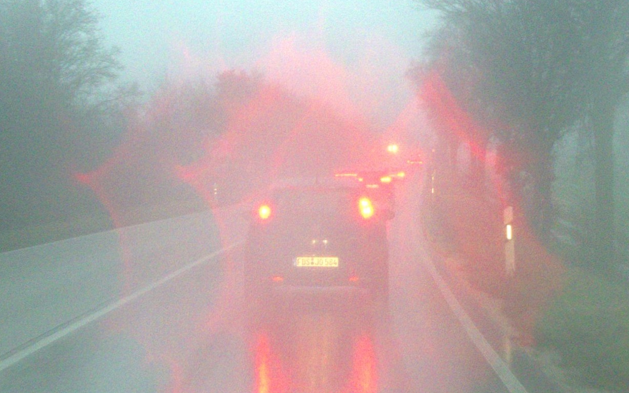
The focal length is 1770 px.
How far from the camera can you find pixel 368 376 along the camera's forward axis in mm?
18981

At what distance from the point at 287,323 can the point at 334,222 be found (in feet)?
3.94

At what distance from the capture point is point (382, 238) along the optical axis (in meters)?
19.1

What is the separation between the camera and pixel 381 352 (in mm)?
19079

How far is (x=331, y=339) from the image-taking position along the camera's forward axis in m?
19.0

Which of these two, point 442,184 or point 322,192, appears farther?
point 442,184

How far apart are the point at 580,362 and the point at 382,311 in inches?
202

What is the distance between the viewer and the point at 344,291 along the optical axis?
19.0 m

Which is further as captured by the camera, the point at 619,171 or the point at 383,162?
the point at 383,162

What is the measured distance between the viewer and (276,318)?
19.0 m

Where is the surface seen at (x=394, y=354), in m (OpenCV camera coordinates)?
(0.86, 1.67, 18.87)

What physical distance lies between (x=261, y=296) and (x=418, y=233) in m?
1.83

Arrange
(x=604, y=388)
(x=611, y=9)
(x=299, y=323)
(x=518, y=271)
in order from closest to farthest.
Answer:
1. (x=604, y=388)
2. (x=299, y=323)
3. (x=518, y=271)
4. (x=611, y=9)

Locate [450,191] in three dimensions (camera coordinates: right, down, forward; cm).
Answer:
(569, -20, 7390)

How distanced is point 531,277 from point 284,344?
5.76 m

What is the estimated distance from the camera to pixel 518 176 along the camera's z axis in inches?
939

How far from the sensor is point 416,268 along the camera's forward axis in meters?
19.0

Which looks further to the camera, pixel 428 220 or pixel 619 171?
pixel 619 171

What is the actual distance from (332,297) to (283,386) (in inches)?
42.9

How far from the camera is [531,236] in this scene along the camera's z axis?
23.8 metres

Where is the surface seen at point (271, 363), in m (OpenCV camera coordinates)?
(-0.46, 1.78, 19.03)

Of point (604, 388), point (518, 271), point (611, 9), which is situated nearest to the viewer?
point (604, 388)

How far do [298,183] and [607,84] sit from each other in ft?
77.9
